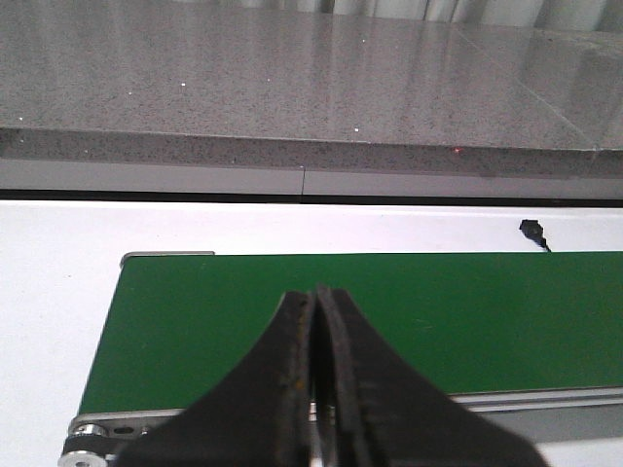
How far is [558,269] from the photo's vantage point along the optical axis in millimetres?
455

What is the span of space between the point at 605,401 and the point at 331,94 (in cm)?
50.0

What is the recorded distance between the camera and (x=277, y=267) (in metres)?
0.43

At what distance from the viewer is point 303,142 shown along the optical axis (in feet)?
1.88

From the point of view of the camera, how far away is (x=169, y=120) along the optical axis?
0.58 meters

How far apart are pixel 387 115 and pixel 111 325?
0.44 metres

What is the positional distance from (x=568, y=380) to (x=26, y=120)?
59.4cm

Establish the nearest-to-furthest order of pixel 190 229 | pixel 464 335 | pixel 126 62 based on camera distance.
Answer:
pixel 464 335
pixel 190 229
pixel 126 62

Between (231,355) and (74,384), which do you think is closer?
(231,355)

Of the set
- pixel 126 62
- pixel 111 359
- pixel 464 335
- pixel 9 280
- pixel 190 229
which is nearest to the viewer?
pixel 111 359

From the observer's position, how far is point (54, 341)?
42.3cm

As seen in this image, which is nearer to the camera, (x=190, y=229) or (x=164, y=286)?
(x=164, y=286)

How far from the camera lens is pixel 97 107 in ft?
1.94

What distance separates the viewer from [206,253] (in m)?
0.43

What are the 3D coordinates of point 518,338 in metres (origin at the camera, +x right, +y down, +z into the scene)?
(0.164, 0.100, 0.382)

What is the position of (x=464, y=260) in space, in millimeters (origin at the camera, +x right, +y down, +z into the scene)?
(145, 46, 456)

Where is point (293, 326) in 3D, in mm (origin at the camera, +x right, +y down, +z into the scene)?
(-4, 24, 98)

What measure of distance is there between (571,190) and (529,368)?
40.1 centimetres

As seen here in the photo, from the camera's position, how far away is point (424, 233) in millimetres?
601

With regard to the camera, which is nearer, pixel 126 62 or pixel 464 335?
pixel 464 335

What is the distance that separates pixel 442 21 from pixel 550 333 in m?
0.92

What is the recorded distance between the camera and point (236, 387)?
7.3 cm

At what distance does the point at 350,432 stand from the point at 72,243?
0.53 m
